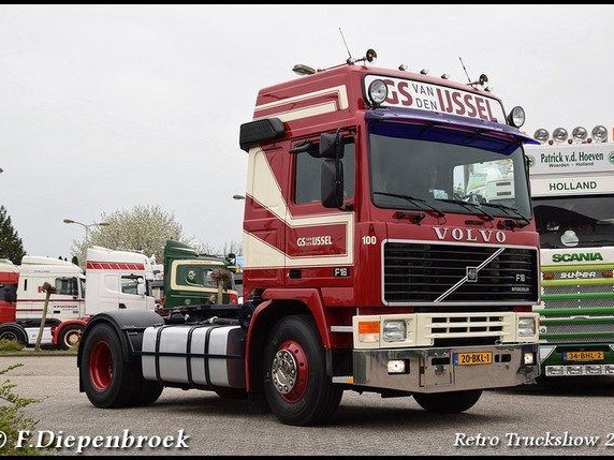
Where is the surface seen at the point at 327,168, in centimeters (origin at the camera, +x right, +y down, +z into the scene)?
(21, -61, 947)

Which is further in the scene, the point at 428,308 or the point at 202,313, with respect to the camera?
the point at 202,313

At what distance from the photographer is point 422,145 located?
394 inches

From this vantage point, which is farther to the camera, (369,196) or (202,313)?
(202,313)

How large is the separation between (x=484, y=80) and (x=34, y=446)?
21.4ft

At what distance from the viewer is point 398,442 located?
28.8 ft

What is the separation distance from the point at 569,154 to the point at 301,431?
7073 millimetres

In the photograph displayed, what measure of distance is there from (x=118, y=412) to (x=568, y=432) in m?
5.59

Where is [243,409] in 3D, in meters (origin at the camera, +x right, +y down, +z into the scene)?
(-0.83, 2.32, 12.39)

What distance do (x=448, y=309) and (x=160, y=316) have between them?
14.8 feet

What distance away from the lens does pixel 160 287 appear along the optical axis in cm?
3583

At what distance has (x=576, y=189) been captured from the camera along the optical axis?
14.3 meters

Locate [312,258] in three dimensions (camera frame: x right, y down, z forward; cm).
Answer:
(6, 30, 1002)

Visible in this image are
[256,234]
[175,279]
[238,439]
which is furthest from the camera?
[175,279]

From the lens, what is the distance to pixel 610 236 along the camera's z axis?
45.6ft

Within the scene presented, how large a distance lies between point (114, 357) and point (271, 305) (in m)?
2.99

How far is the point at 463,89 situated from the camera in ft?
35.5

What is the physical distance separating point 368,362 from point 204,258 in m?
21.7

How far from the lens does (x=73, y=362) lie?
2458 cm

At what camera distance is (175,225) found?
3082 inches

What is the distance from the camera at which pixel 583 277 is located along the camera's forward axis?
13.6 m

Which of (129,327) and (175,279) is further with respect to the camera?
(175,279)

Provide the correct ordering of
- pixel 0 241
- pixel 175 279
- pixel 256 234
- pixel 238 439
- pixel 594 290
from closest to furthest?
pixel 238 439
pixel 256 234
pixel 594 290
pixel 175 279
pixel 0 241
